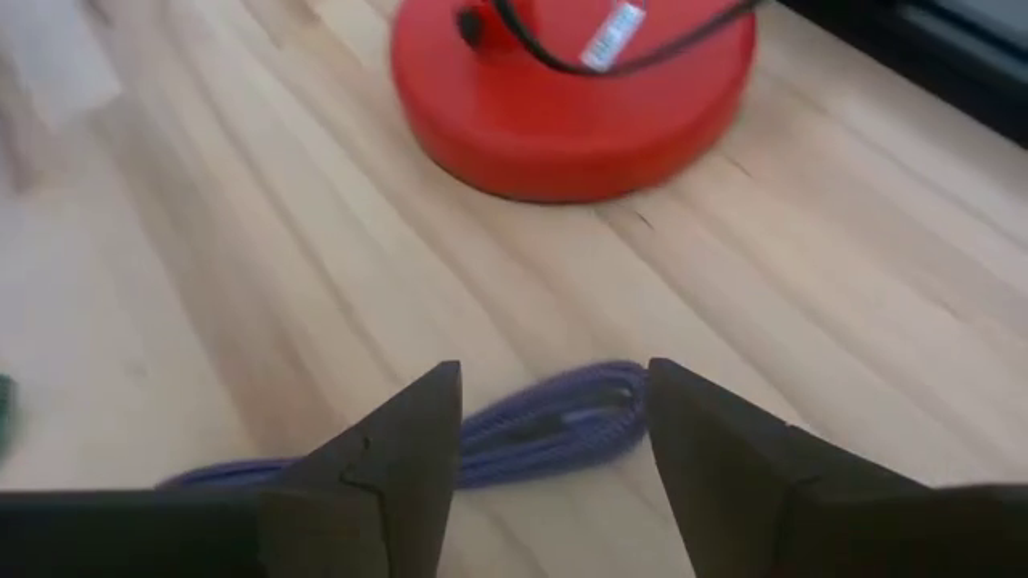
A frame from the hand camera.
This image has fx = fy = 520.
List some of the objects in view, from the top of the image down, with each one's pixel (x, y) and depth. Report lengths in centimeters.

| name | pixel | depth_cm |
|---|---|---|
| white object | [611, 23] | 19.4 |
| black electronic device | [970, 53] | 18.6 |
| red round lamp base | [506, 124] | 18.6 |
| purple cord bundle | [587, 416] | 15.6 |

